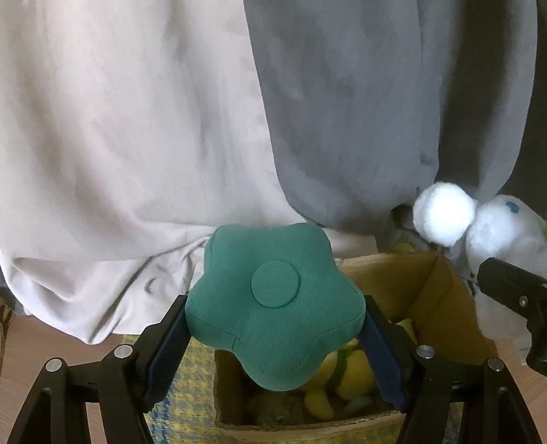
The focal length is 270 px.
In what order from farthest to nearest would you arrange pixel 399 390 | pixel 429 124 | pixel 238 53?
1. pixel 429 124
2. pixel 238 53
3. pixel 399 390

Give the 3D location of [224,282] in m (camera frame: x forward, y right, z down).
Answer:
(0.109, -0.021, 0.026)

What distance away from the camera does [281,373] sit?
86 mm

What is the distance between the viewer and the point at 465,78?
25.8cm

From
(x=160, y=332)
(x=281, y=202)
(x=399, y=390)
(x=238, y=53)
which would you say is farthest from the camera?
(x=281, y=202)

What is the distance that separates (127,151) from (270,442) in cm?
35.6

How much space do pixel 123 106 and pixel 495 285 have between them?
305mm

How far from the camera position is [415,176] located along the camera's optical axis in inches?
11.86

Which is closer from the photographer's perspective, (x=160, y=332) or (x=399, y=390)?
(x=399, y=390)

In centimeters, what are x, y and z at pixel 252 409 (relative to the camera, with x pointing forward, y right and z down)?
(23.8, -2.4, 20.6)

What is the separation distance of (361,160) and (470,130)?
0.518 ft

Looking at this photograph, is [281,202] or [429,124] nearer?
[429,124]

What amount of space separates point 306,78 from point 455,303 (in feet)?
0.916

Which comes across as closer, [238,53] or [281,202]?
[238,53]

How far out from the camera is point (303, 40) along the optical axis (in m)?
0.218

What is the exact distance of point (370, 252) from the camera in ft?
1.399

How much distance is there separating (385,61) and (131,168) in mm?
280

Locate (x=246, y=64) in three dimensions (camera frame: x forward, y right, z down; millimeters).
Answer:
(268, -31, -184)

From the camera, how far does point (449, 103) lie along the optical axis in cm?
30.7

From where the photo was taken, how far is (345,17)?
18.3cm

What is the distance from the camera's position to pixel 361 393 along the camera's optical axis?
0.235 metres

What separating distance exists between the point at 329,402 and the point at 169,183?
30.1 centimetres

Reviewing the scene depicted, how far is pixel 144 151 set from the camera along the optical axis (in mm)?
240
